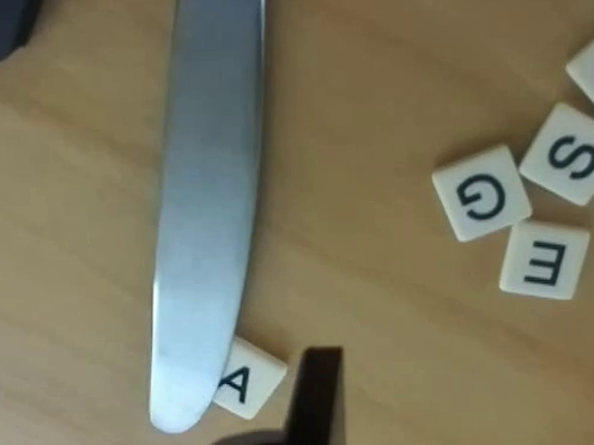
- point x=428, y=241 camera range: 20.9 cm
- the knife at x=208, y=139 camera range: 20.1 cm
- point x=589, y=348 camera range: 21.6 cm
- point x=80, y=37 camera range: 19.8 cm
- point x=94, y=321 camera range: 22.8 cm
